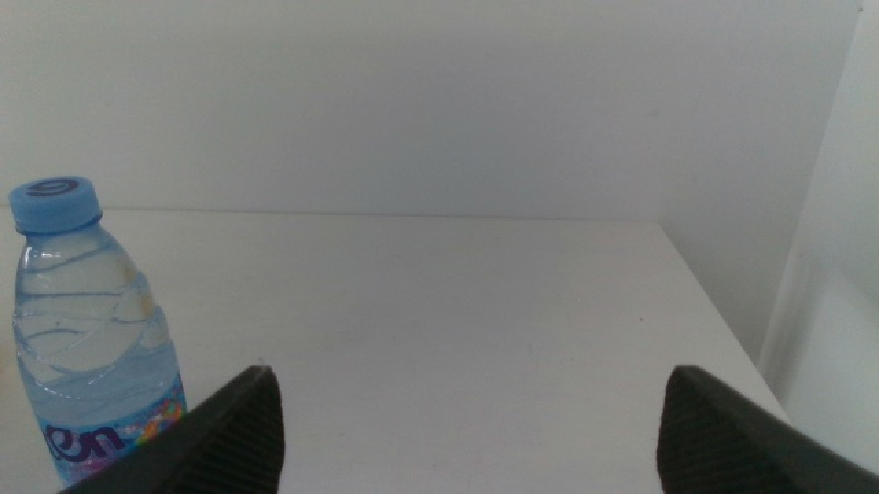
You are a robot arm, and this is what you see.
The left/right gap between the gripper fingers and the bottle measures 16 centimetres to the left.
